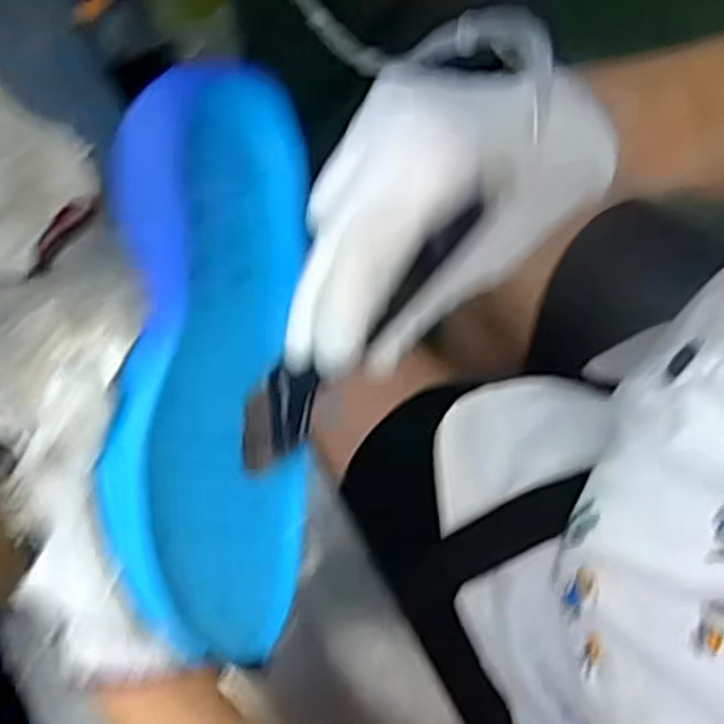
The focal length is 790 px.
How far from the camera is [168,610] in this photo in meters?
0.273

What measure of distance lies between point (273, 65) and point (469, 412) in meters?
0.955

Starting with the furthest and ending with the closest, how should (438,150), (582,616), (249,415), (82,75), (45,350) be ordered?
(82,75) → (45,350) → (249,415) → (582,616) → (438,150)

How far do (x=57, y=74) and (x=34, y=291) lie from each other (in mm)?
198

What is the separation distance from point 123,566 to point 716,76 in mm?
311

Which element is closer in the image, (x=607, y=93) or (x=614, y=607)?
(x=614, y=607)

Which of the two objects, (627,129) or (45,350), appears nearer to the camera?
(627,129)

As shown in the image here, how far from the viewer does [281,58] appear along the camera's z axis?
4.124ft

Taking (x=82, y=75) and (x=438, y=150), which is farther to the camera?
(x=82, y=75)

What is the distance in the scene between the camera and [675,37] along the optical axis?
8.372 feet

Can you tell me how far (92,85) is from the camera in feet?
2.301

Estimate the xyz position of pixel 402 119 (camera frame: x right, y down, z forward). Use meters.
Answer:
(0.014, -0.084, 0.290)

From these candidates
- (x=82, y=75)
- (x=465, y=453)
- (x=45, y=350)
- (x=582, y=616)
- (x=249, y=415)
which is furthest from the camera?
(x=82, y=75)

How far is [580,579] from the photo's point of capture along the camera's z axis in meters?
0.312

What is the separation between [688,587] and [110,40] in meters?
0.708

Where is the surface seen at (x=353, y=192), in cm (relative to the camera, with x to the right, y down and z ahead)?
(-0.3, -5.8, 28.4)

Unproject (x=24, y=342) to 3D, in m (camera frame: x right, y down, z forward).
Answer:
(-0.254, -0.013, 0.607)

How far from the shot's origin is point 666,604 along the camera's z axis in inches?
10.23

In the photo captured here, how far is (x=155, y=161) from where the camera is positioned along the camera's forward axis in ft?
1.090

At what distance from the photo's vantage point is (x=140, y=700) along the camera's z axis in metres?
0.291

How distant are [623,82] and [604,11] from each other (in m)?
2.412

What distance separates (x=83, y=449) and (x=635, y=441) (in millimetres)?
214

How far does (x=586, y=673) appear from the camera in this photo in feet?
0.956
